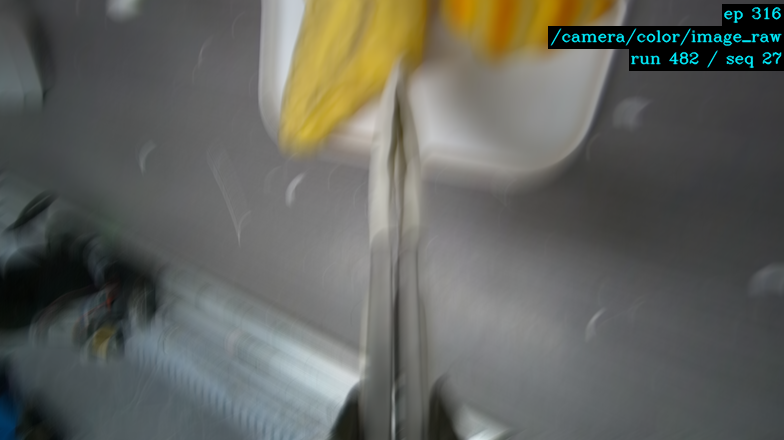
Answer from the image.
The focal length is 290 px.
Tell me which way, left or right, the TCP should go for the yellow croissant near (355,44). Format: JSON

{"value": "left"}

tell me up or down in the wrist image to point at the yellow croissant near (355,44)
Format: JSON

{"value": "up"}

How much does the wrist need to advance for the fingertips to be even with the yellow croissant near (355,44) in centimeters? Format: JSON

{"value_cm": 11.2}

